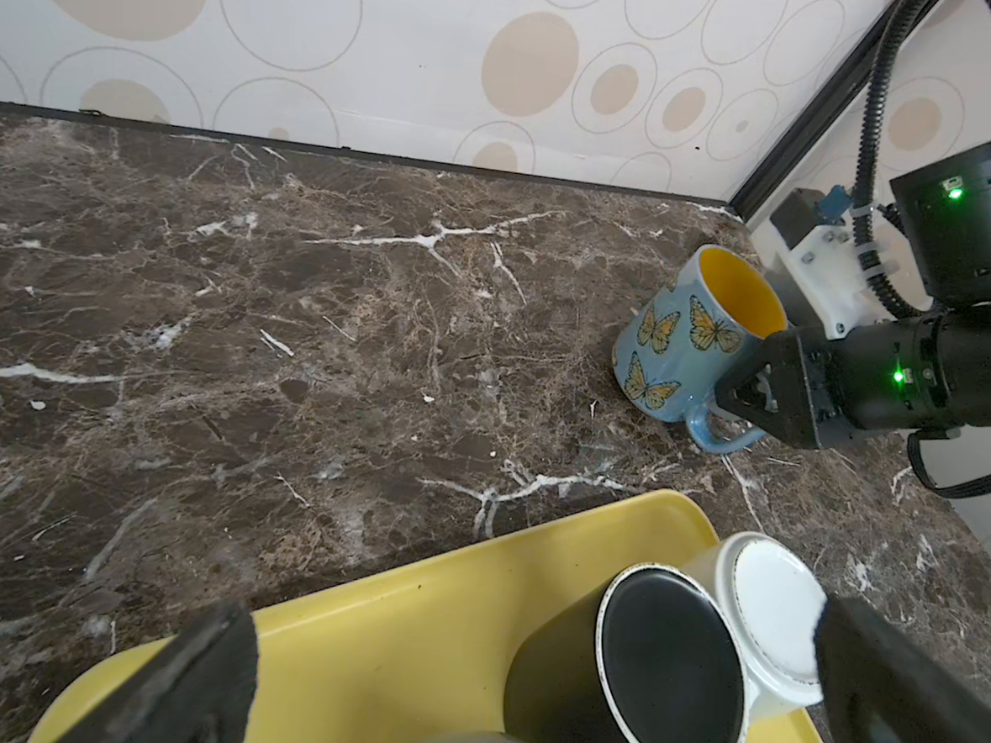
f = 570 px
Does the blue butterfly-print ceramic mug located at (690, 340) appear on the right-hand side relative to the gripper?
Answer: yes
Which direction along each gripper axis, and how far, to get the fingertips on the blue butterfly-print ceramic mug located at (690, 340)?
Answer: right by 11.3 centimetres, down by 10.9 centimetres, forward by 28.8 centimetres
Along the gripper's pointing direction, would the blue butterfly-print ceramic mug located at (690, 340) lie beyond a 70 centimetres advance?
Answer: no
